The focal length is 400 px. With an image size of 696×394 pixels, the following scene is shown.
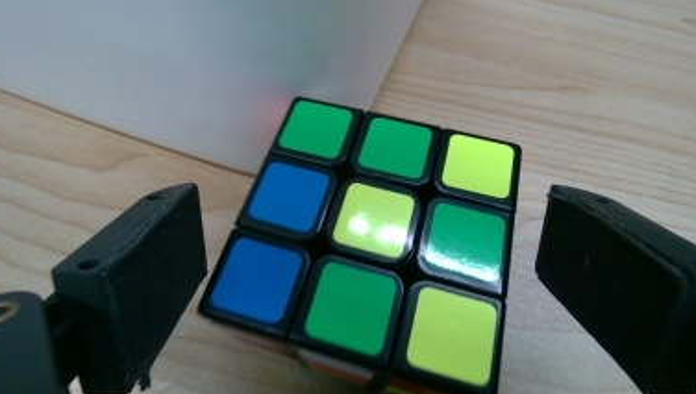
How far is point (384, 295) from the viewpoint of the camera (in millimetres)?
77

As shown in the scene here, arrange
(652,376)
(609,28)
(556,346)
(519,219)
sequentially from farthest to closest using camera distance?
(609,28)
(519,219)
(556,346)
(652,376)

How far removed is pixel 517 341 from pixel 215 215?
0.365ft

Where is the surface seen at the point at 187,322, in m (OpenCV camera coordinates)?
(-0.052, 0.041, 0.130)

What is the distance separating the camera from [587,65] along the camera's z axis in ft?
0.601

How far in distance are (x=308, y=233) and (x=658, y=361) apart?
6.3cm

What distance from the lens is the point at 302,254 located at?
81 millimetres

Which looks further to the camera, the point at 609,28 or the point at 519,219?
the point at 609,28

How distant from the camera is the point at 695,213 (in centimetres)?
14.8

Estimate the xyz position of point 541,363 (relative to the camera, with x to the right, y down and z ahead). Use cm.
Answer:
(5.9, 5.1, 12.4)

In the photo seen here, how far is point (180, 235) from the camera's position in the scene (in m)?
0.083

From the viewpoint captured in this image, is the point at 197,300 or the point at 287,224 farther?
the point at 197,300

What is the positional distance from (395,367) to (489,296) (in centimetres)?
2.2

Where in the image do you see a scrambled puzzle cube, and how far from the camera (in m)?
(367, 246), 0.081 m

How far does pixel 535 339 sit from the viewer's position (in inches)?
5.01

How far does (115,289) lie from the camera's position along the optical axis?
0.201 feet

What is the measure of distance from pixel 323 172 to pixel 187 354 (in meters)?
0.080

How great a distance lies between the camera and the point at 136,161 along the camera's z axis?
160 millimetres
